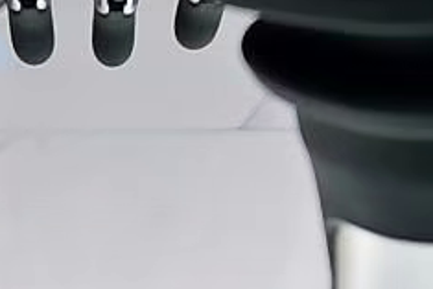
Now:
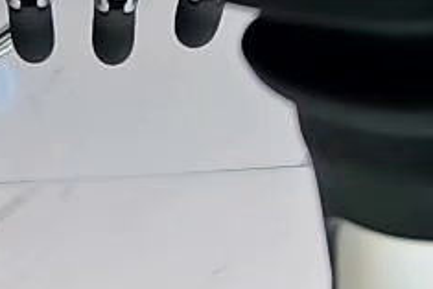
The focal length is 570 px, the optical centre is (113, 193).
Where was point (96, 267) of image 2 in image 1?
[65, 206]
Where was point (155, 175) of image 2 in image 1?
[115, 134]
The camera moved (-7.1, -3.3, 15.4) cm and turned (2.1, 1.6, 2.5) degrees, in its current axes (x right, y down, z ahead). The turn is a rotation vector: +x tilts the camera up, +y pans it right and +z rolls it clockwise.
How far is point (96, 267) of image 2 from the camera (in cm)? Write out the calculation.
Same point in image 1: (65, 206)
Lens distortion: small
Without the rotation = (65, 206) rotated by (-2.1, -1.6, -2.5) degrees = (50, 229)
Parallax in x = 50 - 96 = -46 px
Pixels from centre = 50 - 113 = -63 px
Depth = (focal length * move right - pixels from centre * move ahead) / parallax = (570 * (-7.1) - (-63) * 15.4) / (-46) = (-4047 - (-970.2)) / (-46) = -3076.8 / (-46) = 66.9 cm
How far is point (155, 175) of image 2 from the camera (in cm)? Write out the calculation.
Same point in image 1: (115, 134)
Lens distortion: small
Without the rotation = (115, 134) rotated by (-2.1, -1.6, -2.5) degrees = (97, 155)
Parallax in x = 97 - 155 = -58 px
Pixels from centre = 97 - 113 = -16 px
Depth = (focal length * move right - pixels from centre * move ahead) / parallax = (570 * (-7.1) - (-16) * 15.4) / (-58) = (-4047 - (-246.4)) / (-58) = -3800.6 / (-58) = 65.5 cm
